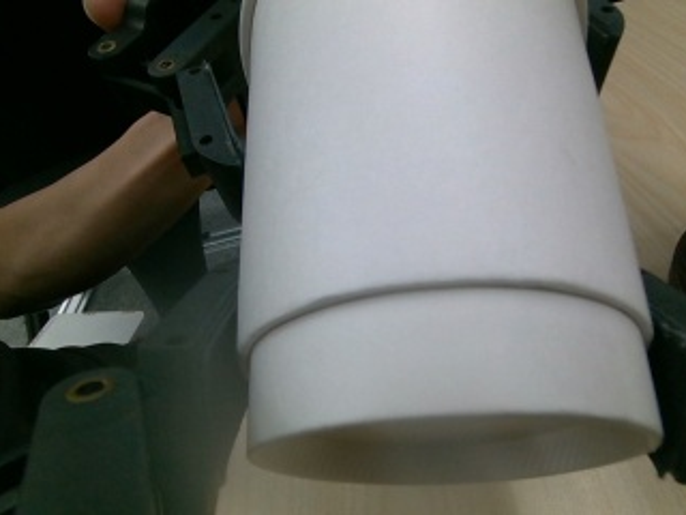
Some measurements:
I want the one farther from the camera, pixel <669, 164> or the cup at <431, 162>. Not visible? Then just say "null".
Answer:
pixel <669, 164>
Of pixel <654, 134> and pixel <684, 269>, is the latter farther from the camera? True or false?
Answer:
false
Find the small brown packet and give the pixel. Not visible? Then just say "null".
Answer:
null
